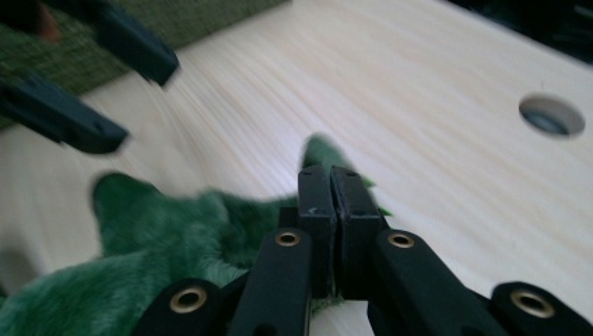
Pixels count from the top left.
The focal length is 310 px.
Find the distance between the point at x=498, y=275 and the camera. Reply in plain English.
Close to 18.5 centimetres.
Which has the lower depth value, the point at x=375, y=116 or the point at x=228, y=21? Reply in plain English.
That's the point at x=375, y=116.
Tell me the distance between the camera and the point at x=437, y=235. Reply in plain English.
Approximately 20.1 centimetres.
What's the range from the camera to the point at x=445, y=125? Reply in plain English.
Its depth is about 25.3 centimetres.
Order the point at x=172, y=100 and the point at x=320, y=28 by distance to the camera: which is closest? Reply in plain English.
Closer: the point at x=172, y=100
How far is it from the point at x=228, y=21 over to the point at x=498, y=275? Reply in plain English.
Approximately 33.9 centimetres.
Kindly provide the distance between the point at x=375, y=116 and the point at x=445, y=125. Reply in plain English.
Close to 5.8 centimetres.
